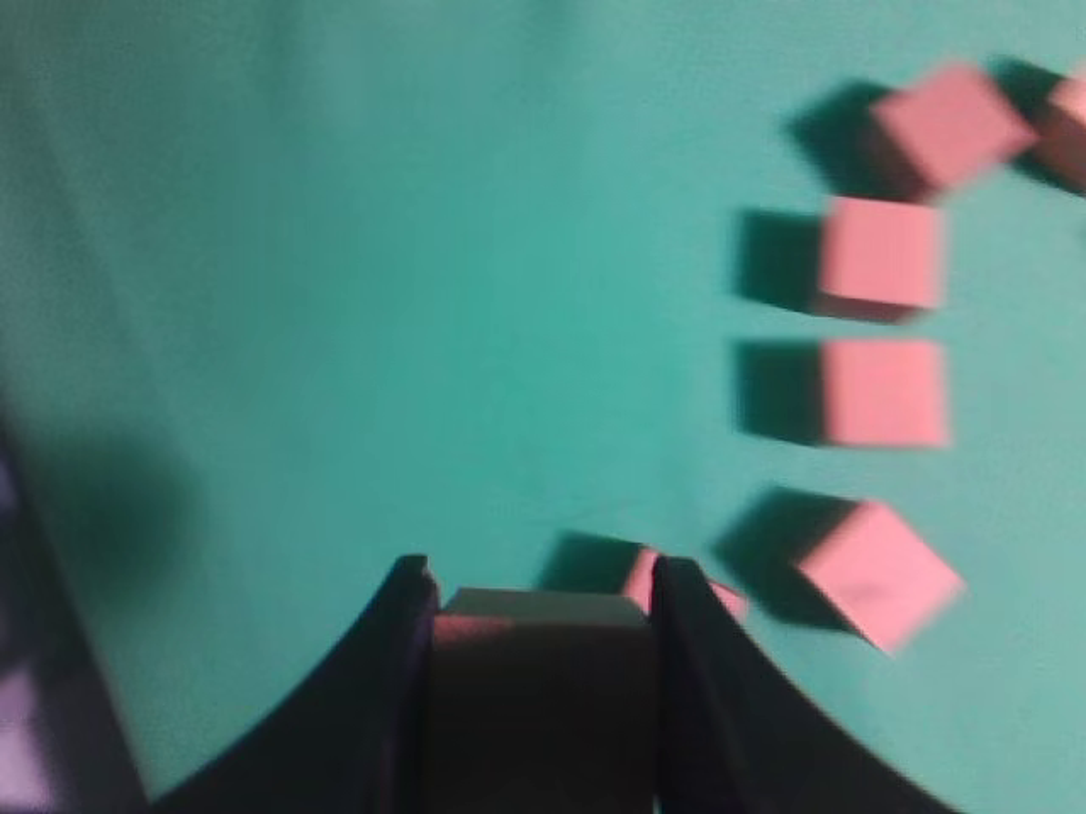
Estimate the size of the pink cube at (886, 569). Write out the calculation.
True size ≈ 3.2 cm
Opposite edges: (842, 614), (919, 537)
Size in the image = √((919 − 842)² + (614 − 537)²) = 109 px
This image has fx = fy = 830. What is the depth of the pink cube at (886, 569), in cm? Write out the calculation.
Distance from the camera = focal length × true size / size in the image = 830 × 3.2 / 109 = 24.4 cm
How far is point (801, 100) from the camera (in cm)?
29.5
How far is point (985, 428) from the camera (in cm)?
27.3
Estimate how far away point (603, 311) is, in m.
0.289
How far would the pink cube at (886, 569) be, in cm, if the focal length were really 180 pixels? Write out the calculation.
Distance from the camera = focal length × true size / size in the image = 180 × 3.2 / 109 = 5.3 cm
